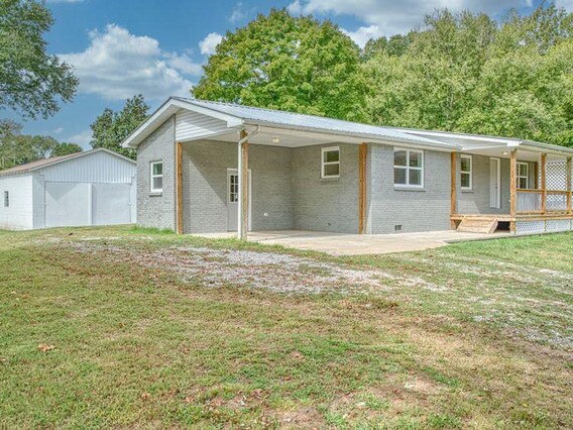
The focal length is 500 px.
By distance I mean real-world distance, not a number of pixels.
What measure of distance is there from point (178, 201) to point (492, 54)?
30862 mm

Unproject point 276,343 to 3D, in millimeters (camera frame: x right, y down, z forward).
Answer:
(-79, 1065, 4114)

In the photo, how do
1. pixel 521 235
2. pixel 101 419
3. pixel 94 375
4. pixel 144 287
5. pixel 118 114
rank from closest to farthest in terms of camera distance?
pixel 101 419, pixel 94 375, pixel 144 287, pixel 521 235, pixel 118 114

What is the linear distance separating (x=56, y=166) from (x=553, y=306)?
20575 millimetres

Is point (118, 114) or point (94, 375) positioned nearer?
point (94, 375)

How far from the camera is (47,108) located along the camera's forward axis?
97.5ft

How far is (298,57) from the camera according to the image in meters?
32.5

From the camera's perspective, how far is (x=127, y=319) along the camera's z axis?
492 centimetres

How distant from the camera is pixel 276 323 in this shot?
4.78m

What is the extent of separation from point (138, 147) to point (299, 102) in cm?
1554

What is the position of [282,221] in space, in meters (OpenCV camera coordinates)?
(-0.12, 0.23, 17.34)

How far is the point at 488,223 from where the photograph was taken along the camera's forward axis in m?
16.1

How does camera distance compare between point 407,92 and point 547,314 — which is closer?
point 547,314

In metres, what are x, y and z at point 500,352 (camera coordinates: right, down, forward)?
(1.75, 1.12, 4.04)

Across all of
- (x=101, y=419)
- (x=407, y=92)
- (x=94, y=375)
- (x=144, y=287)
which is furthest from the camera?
(x=407, y=92)

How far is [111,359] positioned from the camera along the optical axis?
12.3 feet

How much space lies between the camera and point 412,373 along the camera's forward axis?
352cm

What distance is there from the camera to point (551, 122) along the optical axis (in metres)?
28.7

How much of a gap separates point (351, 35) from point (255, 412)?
136 ft

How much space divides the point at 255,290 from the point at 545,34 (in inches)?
1851

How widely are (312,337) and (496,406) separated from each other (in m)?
1.65

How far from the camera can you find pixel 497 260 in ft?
32.2

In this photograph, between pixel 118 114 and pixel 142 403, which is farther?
pixel 118 114
